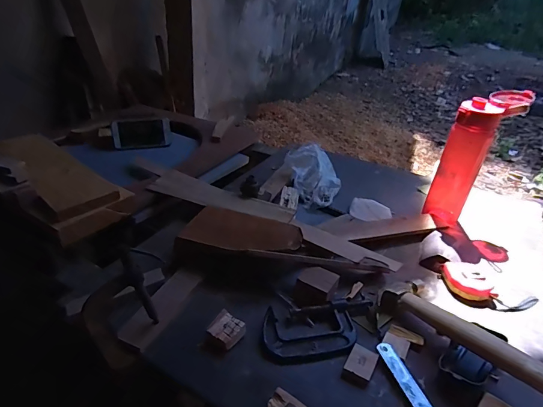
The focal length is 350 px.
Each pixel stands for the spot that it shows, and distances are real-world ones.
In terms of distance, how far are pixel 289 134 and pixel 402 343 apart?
199.8 cm

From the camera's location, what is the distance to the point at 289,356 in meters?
0.450

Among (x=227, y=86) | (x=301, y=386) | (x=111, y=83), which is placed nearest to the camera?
(x=301, y=386)

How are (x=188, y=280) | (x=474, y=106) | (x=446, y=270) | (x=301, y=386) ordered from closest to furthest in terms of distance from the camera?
1. (x=301, y=386)
2. (x=188, y=280)
3. (x=446, y=270)
4. (x=474, y=106)

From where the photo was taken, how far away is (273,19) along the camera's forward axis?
2378 mm

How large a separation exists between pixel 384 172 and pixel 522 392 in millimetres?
579

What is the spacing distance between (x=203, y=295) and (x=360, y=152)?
217.4cm

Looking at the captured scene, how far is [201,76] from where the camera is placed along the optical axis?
1456mm

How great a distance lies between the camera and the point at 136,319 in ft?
1.554

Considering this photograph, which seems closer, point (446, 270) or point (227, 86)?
point (446, 270)

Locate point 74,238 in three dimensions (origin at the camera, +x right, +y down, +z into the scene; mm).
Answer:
(-330, 59, 567)

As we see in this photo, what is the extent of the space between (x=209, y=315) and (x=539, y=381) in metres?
0.407

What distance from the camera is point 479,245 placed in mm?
706

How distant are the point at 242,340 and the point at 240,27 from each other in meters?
1.967

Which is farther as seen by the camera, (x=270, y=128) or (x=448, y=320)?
(x=270, y=128)

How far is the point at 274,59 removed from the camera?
101.02 inches

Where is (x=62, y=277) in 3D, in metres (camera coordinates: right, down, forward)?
(-0.357, 0.127, 0.574)

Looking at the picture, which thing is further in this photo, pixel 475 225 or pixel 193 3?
pixel 193 3

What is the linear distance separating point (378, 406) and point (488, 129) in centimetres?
51.8

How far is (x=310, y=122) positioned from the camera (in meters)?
2.851

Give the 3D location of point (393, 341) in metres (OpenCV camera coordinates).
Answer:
(0.164, 0.189, 0.479)

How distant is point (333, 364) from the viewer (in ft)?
1.472

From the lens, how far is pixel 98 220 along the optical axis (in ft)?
1.987
